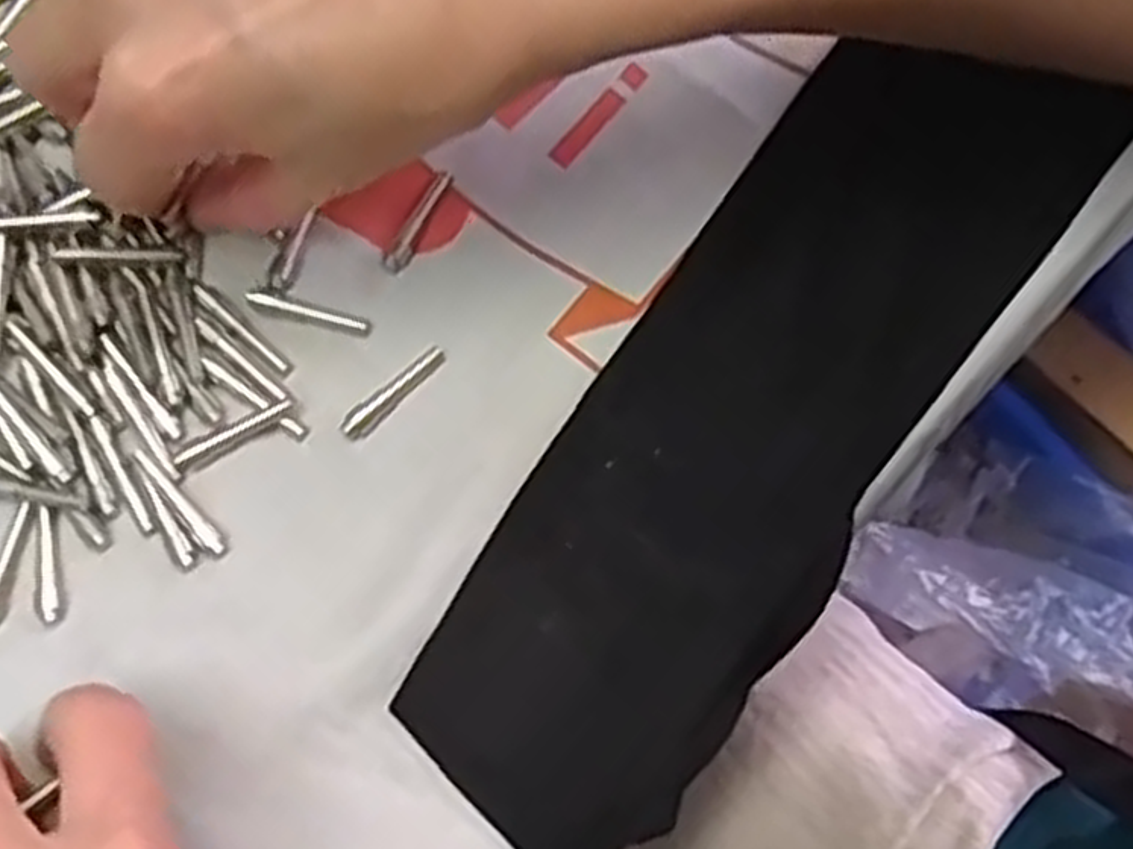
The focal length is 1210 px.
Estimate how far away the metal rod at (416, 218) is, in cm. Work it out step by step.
Edges: (448, 174), (389, 272)
Actual size ≈ 2.8 cm
Apparent size = sqrt((448 - 389)^2 + (272 - 174)^2) = 114 px
Distance from the camera = focal length * actual size / apparent size = 1210 * 2.8 / 114 = 29.7 cm
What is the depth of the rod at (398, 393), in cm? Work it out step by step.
Edges: (343, 437), (441, 349)
Actual size ≈ 3.0 cm
Apparent size = sqrt((441 - 343)^2 + (437 - 349)^2) = 132 px
Distance from the camera = focal length * actual size / apparent size = 1210 * 3.0 / 132 = 27.5 cm
